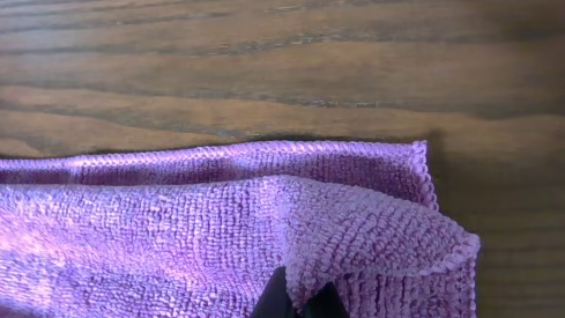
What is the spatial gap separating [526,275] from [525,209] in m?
0.02

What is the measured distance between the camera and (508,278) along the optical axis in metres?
0.11

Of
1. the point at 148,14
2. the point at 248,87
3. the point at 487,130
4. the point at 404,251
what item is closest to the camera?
the point at 404,251

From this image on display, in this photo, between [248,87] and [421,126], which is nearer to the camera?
[421,126]

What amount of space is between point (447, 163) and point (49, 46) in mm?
181

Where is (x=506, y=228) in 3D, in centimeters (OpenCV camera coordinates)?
(6.8, 2.1, 11.0)

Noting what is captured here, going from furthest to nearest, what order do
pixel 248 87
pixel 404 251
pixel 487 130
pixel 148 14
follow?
pixel 148 14 > pixel 248 87 > pixel 487 130 > pixel 404 251

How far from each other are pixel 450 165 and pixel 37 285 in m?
0.16

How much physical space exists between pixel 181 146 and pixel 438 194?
0.10m

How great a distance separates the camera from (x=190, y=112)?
14.9 centimetres

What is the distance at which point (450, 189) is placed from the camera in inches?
4.59

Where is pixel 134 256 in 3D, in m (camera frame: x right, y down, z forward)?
(-0.052, 0.034, 0.134)

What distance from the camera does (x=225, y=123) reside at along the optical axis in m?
0.14

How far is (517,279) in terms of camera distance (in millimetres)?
106

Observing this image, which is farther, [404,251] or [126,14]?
[126,14]

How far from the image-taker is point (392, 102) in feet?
0.42

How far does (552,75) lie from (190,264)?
0.13m

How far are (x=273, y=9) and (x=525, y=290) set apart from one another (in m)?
0.13

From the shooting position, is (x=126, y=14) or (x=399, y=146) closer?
(x=399, y=146)

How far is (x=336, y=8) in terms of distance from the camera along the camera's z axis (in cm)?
14.1

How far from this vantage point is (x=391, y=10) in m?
0.14

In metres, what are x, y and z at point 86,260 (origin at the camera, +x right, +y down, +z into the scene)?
(-0.073, 0.038, 0.141)

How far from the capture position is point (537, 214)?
108 millimetres
